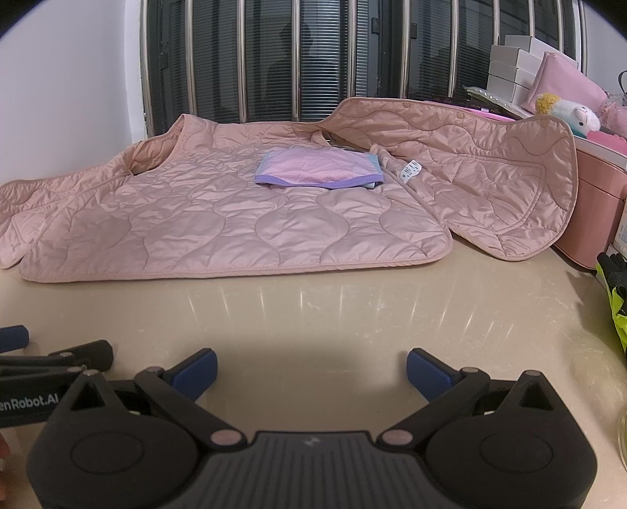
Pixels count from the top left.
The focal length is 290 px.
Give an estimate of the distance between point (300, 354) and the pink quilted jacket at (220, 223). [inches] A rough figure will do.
7 in.
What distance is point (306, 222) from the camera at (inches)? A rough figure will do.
11 in.
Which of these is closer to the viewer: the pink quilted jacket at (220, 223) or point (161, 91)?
The pink quilted jacket at (220, 223).
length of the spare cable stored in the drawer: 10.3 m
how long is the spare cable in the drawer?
10.3 m
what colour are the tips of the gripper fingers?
dark blue
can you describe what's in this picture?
a black gripper with blue-tipped fingers faces a pale, shiny surface where a pink quilted item is spread out with a small folded pink and purple cloth on top, in front of a barred window.
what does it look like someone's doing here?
probably folding or arranging fabric items
